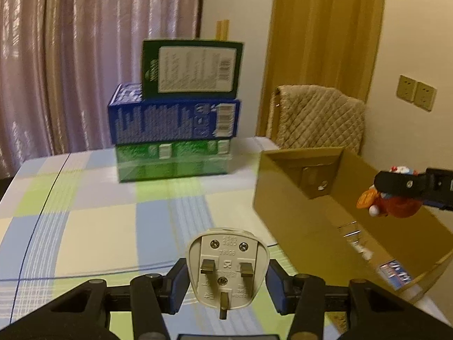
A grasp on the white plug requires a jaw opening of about 4.4 cm.
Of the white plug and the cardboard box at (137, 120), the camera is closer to the white plug.
